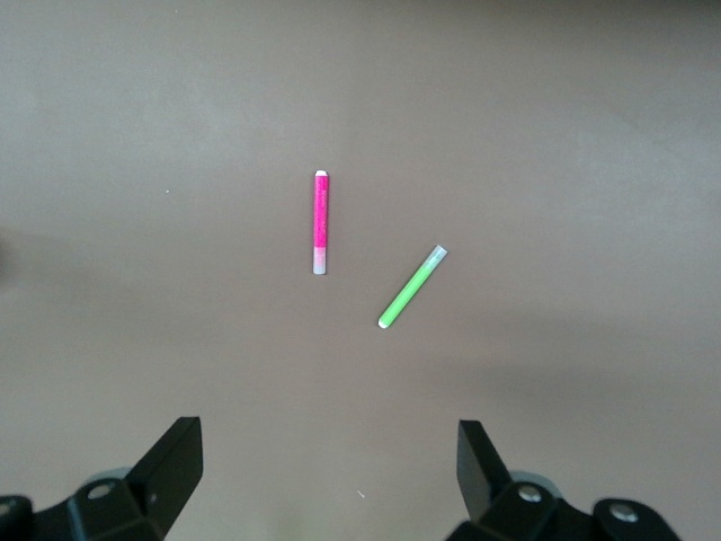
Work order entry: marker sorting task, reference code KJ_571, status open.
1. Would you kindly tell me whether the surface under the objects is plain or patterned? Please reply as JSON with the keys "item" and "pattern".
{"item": "surface", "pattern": "plain"}
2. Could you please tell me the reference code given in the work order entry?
KJ_571
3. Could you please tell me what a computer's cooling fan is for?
It moves air through the computer to carry heat away from its parts.
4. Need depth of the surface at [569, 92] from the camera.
~53.0 cm
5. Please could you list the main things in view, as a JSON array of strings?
["pink pen-like stick", "green pen-like stick", "left black gripper finger", "right black gripper finger", "greyish-beige surface"]
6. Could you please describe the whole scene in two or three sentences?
Two slim, pen-like sticks, one bright pink and one bright green, lie on a plain greyish-beige surface. The pink one is nearly upright in the view, while the green one lies at a slant to its right. Two black gripper fingers reach in from the bottom corners of the photo.
